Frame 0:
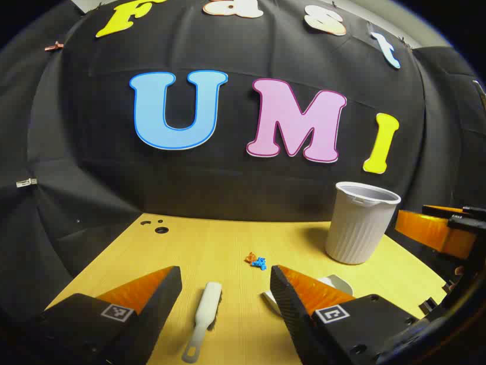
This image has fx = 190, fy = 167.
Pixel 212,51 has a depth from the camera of 49.4 centimeters.
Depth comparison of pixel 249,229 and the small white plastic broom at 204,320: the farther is pixel 249,229.
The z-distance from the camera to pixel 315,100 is 58.9 centimeters.
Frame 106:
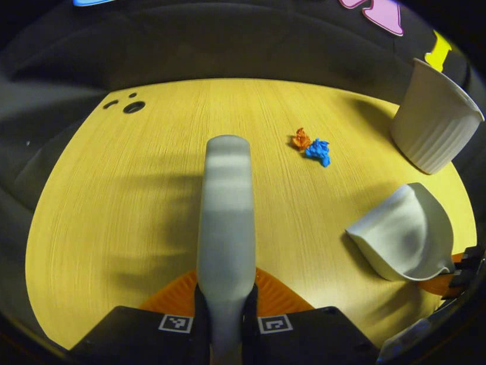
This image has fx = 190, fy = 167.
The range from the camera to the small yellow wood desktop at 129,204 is 21.8 centimeters.
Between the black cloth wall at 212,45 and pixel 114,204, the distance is 41.5 centimeters.
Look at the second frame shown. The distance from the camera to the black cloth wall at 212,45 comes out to 31.3 centimeters.
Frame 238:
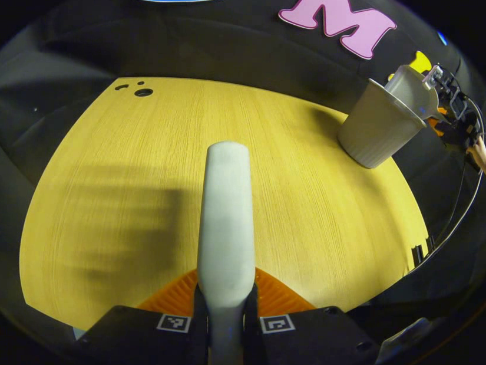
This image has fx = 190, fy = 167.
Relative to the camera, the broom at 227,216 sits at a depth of 12.1 centimeters.
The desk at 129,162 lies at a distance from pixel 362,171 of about 58.4 centimeters.
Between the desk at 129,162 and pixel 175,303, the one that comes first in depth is pixel 175,303.
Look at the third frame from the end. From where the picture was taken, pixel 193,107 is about 55.9 centimeters away.
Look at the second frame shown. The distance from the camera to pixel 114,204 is 21.5 centimeters.
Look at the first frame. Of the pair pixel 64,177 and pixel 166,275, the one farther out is pixel 64,177.
